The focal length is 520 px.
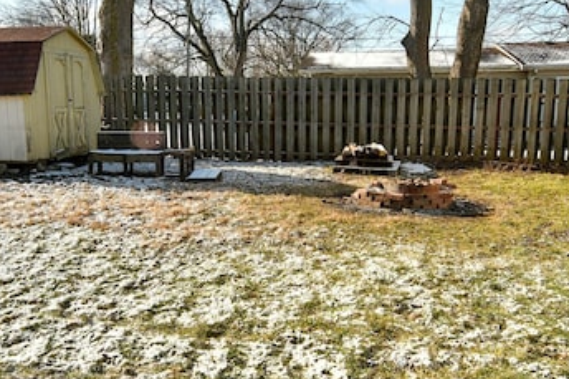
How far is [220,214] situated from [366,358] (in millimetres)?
3659

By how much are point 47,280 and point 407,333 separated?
106 inches

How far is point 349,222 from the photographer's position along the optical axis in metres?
5.90

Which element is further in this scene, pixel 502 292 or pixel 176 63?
pixel 176 63

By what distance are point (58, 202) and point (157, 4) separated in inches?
1060

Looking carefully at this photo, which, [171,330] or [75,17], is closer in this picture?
[171,330]

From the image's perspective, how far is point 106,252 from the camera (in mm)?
4656

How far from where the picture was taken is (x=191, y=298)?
3.63m

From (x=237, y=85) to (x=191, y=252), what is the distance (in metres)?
7.27

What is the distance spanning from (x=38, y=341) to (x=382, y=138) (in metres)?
9.17

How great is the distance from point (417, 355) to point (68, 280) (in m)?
2.63

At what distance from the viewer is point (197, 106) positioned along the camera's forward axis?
37.8 feet

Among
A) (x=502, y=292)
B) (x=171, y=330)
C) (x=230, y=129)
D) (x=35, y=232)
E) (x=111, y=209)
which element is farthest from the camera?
(x=230, y=129)

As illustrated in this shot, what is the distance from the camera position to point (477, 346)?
2980 millimetres

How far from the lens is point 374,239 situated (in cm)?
524

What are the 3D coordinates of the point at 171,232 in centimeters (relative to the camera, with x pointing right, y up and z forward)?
(-118, -45, 534)

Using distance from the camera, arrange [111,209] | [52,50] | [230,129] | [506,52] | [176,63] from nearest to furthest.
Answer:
[111,209], [52,50], [230,129], [506,52], [176,63]

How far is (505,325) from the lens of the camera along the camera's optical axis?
327 cm

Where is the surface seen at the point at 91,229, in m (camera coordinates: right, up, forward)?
(-2.05, -0.42, 5.44)

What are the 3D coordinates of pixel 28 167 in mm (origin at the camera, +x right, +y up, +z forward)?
(-4489, 373, 8985)

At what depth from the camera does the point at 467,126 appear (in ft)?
35.3

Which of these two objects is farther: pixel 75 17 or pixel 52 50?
pixel 75 17

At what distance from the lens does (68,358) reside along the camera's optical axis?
9.05 feet
